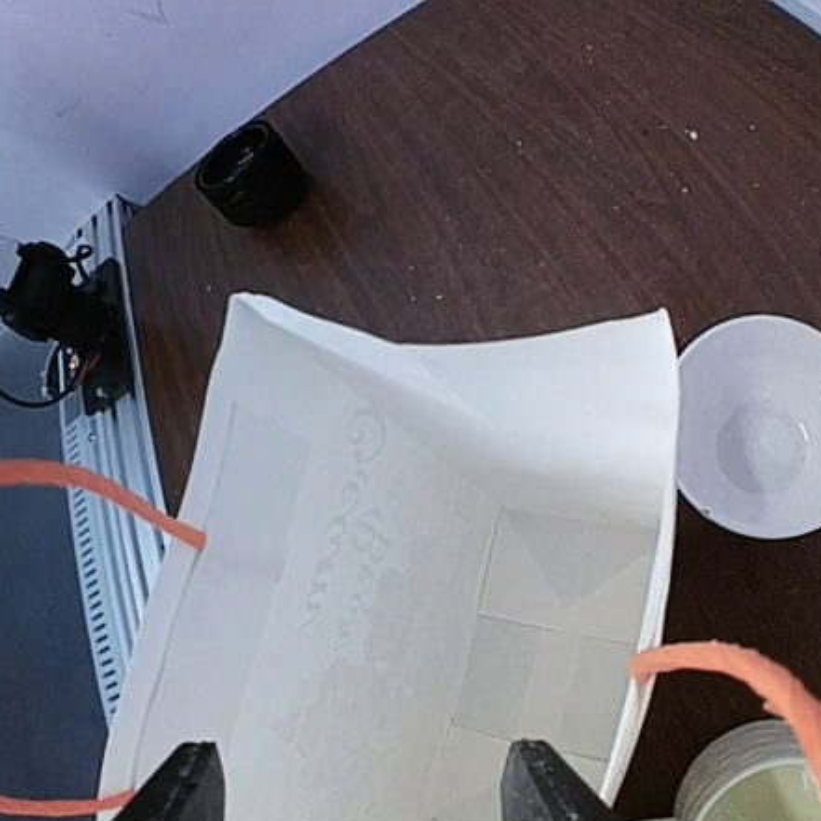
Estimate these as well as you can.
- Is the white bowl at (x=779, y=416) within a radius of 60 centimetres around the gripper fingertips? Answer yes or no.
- yes
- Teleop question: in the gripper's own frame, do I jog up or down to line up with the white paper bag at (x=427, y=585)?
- Move the gripper down.
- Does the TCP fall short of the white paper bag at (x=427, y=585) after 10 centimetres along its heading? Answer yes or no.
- yes
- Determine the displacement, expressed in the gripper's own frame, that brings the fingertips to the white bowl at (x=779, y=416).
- It's 24.1 centimetres to the right, 2.2 centimetres down and 22.2 centimetres forward in the gripper's frame.
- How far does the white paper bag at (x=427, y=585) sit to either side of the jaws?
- Roughly 3.4 centimetres to the right.
